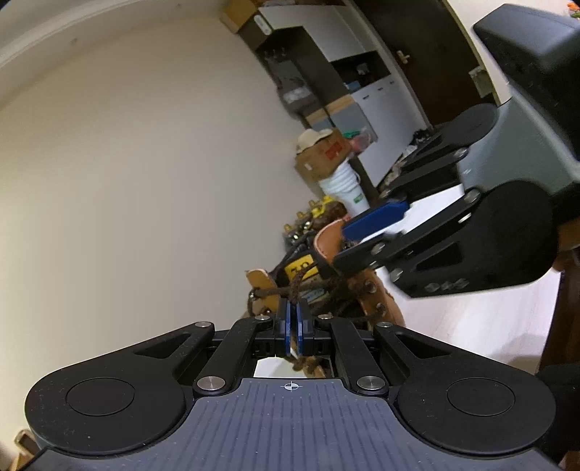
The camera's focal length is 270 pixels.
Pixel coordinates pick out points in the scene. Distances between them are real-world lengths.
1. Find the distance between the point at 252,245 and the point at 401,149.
1.82 meters
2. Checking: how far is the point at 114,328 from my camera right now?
1.46 meters
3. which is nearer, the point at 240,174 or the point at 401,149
the point at 240,174
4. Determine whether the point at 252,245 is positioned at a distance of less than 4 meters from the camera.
yes
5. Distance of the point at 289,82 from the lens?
2.12 meters
